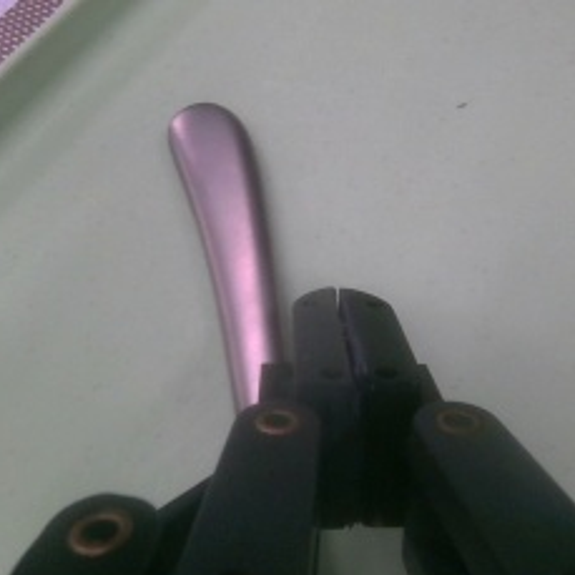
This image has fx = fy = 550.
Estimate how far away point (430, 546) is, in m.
0.07
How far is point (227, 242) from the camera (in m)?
0.12
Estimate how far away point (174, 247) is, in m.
0.13
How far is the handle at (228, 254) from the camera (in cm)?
12.2
